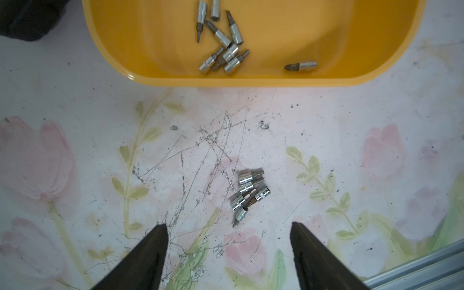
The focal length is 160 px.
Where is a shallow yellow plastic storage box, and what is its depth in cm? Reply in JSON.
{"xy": [356, 35], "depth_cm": 16.4}
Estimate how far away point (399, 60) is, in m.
0.18
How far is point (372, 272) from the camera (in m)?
0.24
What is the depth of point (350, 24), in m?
0.17
